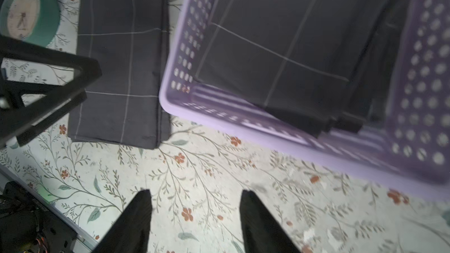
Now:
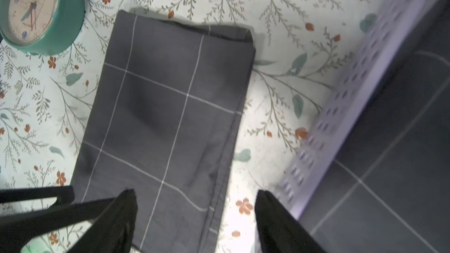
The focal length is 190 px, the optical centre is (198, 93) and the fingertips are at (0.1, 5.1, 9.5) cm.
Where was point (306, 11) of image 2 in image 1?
out of view
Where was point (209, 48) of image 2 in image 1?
out of view
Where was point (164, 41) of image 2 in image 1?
[112, 6]
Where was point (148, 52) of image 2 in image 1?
[103, 16]
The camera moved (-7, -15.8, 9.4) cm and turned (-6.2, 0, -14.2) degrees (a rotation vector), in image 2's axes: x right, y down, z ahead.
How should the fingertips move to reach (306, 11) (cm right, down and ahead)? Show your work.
In image 1: out of view, so can't triangulate
Estimated depth: about 20.0 cm
Right of the camera: about 11.4 cm
Down from the camera: about -8.1 cm
Offset = (right, down, depth) - fingertips = (11.4, -8.1, 20.0) - (0.1, 5.1, 9.5) = (11.3, -13.2, 10.5) cm
Between the fingers? no
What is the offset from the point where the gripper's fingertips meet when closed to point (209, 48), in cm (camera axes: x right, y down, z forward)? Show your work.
In image 1: out of view, so can't triangulate
Estimated depth: about 22.0 cm
Right of the camera: about 1.3 cm
Down from the camera: about -4.8 cm
Offset = (right, down, depth) - fingertips = (1.3, -4.8, 22.0) - (0.1, 5.1, 9.5) = (1.2, -9.9, 12.5) cm
Between the fingers? no
